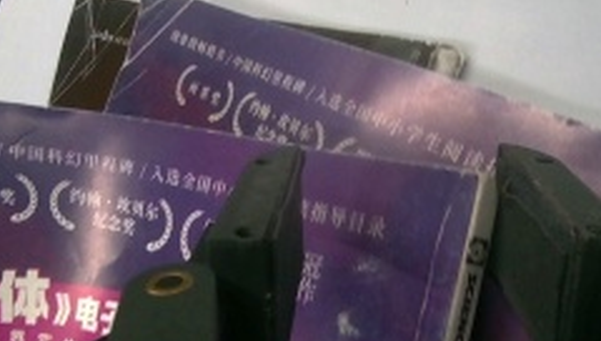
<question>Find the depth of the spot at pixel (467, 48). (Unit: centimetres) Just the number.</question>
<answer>13.1</answer>
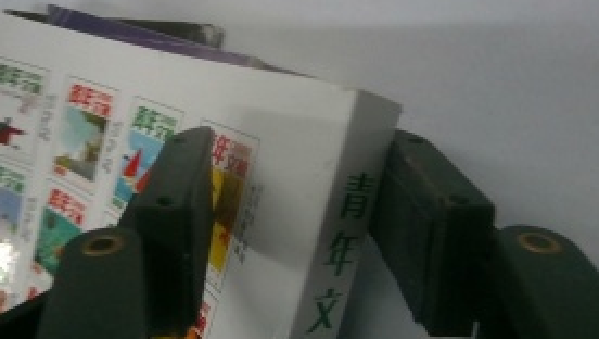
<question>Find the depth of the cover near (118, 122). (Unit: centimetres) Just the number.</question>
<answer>12.3</answer>
